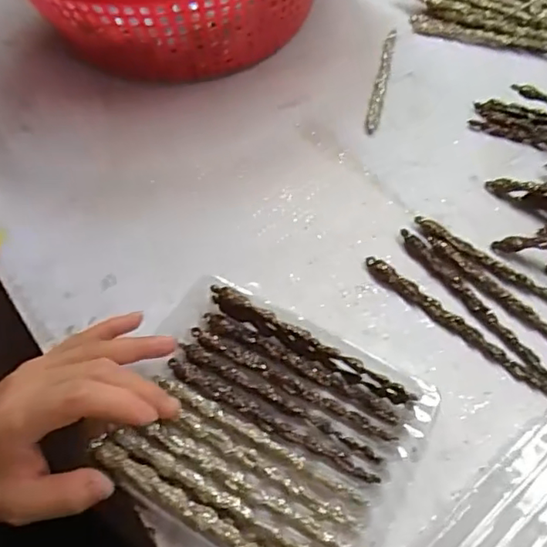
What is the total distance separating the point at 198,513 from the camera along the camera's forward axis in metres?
0.33

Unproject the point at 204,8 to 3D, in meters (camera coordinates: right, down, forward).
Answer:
(-0.058, -0.219, 0.455)

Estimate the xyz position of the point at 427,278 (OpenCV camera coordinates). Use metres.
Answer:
(0.115, 0.003, 0.415)

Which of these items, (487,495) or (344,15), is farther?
(344,15)

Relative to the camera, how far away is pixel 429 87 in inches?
21.06

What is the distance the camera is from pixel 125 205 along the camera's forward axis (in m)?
0.49

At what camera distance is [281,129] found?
50.9cm

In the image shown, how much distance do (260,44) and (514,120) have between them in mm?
249

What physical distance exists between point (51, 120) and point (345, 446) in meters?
0.40

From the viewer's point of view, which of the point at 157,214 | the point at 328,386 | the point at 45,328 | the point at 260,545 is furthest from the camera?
the point at 157,214

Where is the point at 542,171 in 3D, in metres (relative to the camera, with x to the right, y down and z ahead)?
(0.228, -0.086, 0.457)

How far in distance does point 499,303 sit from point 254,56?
1.080 ft

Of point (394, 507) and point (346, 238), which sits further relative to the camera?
point (346, 238)

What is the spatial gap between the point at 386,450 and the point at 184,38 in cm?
37.5

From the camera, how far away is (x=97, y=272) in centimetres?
45.0

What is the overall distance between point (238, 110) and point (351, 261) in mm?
200

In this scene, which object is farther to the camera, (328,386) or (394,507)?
(328,386)

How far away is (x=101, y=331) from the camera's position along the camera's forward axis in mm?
384

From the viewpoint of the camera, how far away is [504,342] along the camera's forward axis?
1.260 ft

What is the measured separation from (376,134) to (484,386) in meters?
0.24

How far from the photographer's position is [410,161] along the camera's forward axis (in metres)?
0.48

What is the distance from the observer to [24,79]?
565mm

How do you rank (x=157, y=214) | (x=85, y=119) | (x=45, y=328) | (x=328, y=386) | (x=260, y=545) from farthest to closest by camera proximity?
(x=85, y=119), (x=157, y=214), (x=45, y=328), (x=328, y=386), (x=260, y=545)
